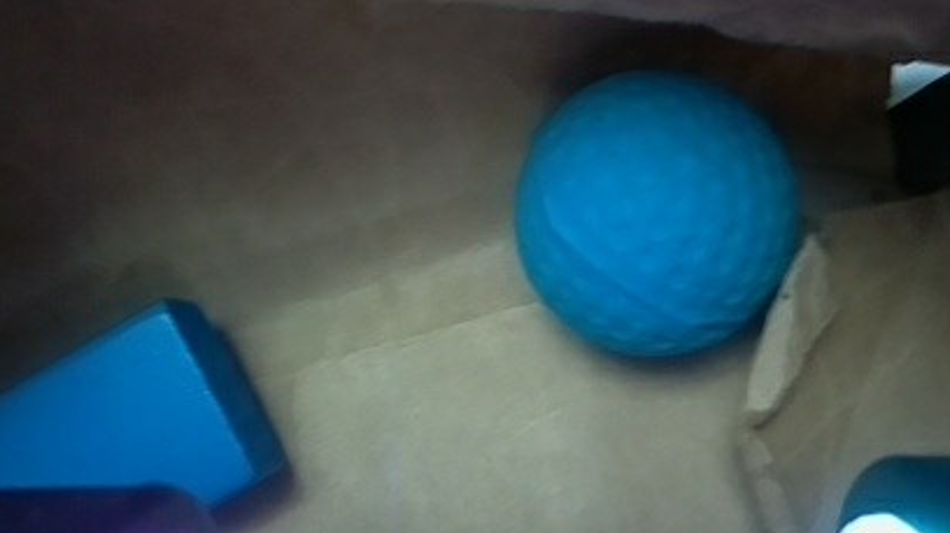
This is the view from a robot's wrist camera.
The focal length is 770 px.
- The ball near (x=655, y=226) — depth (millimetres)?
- About 93 millimetres
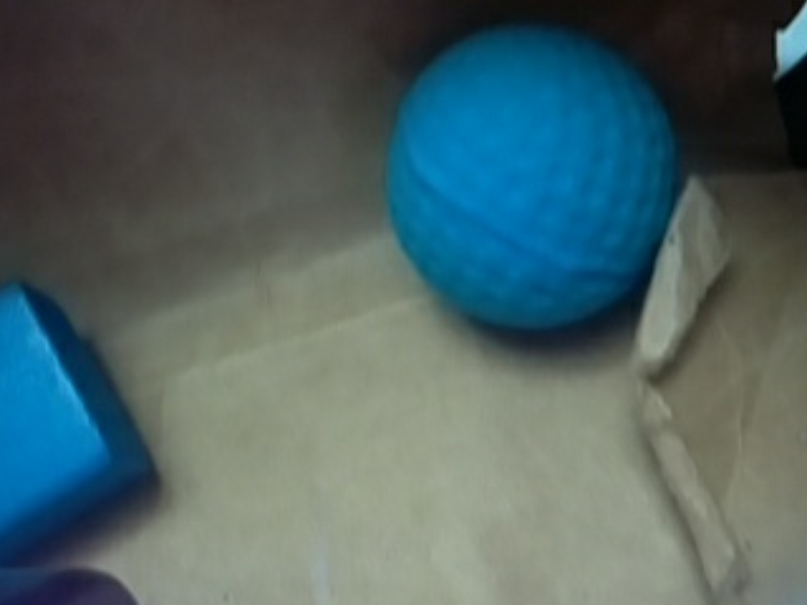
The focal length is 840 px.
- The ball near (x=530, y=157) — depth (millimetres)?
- About 98 millimetres
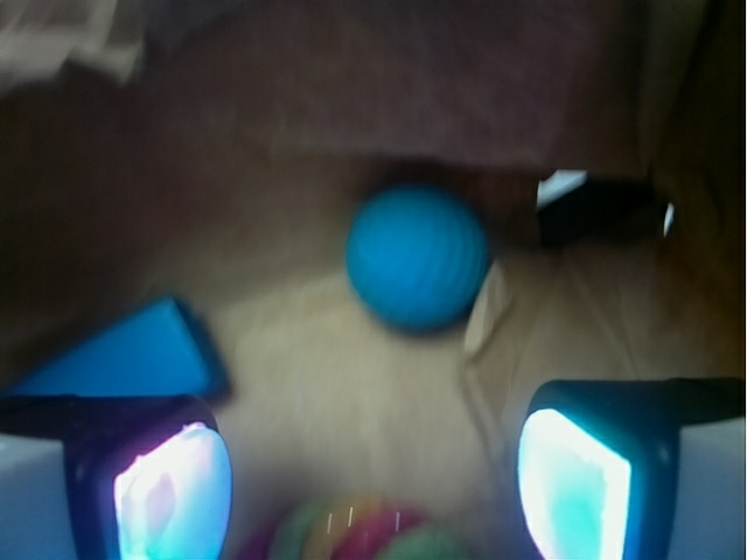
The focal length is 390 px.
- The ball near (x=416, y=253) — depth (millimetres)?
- About 93 millimetres
